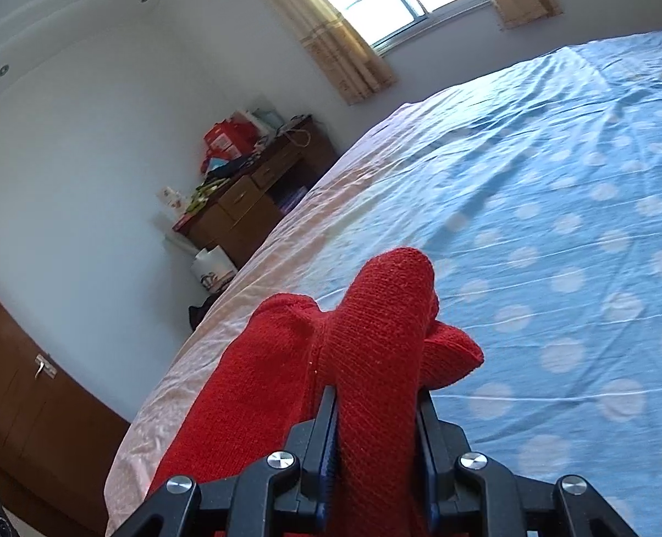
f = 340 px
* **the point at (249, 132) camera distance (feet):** 8
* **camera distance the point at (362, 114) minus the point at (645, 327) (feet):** 7
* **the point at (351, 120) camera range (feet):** 7
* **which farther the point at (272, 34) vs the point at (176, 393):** point at (272, 34)
